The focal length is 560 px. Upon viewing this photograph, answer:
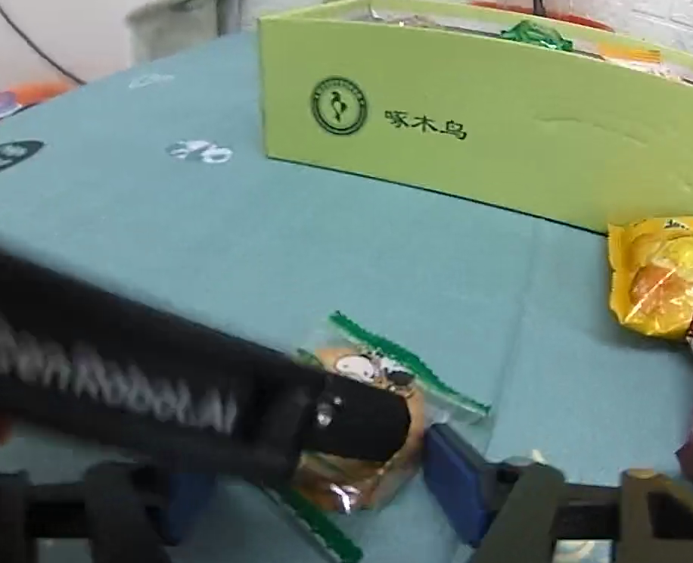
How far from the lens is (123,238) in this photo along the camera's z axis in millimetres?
269

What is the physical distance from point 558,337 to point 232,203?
0.599 feet

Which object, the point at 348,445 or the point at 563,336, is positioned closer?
the point at 348,445

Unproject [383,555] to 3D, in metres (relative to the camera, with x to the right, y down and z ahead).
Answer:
(0.011, 0.073, 0.138)

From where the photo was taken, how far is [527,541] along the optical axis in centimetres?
6.9

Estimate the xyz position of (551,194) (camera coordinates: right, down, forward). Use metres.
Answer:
(0.108, -0.046, 0.282)

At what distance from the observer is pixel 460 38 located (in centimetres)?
26.1

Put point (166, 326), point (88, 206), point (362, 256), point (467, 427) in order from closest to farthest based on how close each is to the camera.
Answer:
point (166, 326) → point (467, 427) → point (362, 256) → point (88, 206)

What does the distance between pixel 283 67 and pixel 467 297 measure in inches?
6.94

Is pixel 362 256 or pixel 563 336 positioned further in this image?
pixel 362 256

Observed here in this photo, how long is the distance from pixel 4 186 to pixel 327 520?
1.058ft

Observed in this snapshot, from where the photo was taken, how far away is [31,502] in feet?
0.24

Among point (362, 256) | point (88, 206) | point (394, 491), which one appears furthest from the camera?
point (88, 206)

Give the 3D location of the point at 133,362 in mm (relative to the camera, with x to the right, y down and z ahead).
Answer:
(-24, 9, 61)

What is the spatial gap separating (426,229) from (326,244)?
5.1 centimetres

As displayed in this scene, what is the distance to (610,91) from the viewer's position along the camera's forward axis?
0.788 ft

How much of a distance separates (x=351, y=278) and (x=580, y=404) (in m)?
0.11

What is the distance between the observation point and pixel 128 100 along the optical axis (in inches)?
18.59

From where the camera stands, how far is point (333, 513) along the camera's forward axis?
0.15 meters

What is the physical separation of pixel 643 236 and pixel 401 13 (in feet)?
0.93

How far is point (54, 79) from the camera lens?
2.680 ft

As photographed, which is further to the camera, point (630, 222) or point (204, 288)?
point (630, 222)

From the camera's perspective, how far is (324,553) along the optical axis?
0.14 metres
